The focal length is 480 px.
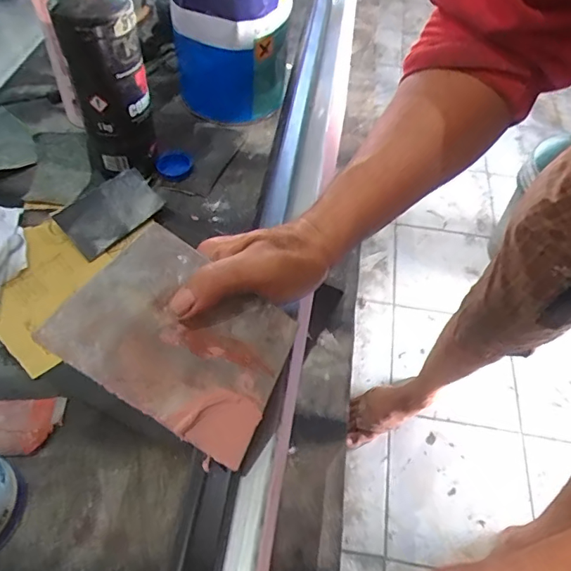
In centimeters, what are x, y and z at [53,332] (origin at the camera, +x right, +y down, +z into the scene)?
(-13.8, 2.8, 28.4)

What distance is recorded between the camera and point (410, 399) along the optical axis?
3.328 feet

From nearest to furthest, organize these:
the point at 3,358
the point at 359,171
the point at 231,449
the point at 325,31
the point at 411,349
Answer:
the point at 231,449 → the point at 359,171 → the point at 3,358 → the point at 325,31 → the point at 411,349

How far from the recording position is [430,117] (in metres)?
0.34

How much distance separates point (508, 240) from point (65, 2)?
589 millimetres

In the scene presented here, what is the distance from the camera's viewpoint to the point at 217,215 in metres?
0.61

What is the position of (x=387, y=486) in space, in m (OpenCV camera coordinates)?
(0.214, 0.421, 1.003)

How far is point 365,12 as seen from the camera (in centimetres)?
92.2

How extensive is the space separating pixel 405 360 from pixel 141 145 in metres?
0.84

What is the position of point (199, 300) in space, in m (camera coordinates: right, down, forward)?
(-0.050, 0.009, 0.280)

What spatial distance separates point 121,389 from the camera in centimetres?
28.9

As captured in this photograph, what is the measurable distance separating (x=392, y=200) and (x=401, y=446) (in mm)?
842

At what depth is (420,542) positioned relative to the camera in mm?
962

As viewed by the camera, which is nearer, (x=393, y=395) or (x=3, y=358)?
(x=3, y=358)

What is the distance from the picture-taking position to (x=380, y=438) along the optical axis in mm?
1049

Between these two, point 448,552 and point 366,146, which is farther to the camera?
point 448,552

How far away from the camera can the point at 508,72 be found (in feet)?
1.10

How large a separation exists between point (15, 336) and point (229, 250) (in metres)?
0.33

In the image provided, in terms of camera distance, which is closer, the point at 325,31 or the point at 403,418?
the point at 325,31

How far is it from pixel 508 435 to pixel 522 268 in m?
0.63

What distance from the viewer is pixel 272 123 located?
2.379 ft

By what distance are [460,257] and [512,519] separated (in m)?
0.73

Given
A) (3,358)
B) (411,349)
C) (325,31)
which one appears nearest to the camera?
(3,358)
